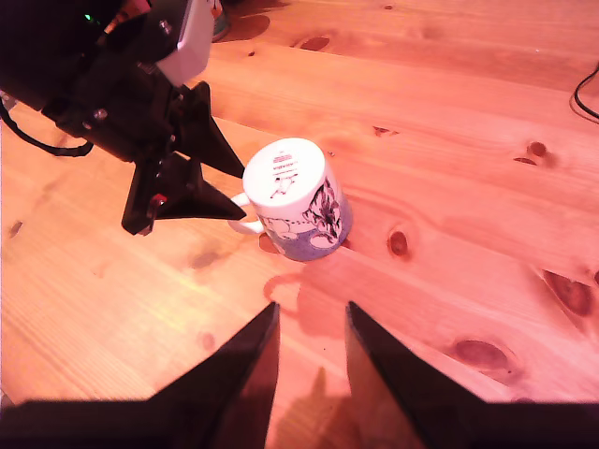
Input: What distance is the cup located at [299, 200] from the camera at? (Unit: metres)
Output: 0.328 m
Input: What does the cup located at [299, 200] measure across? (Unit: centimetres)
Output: 10.8 cm
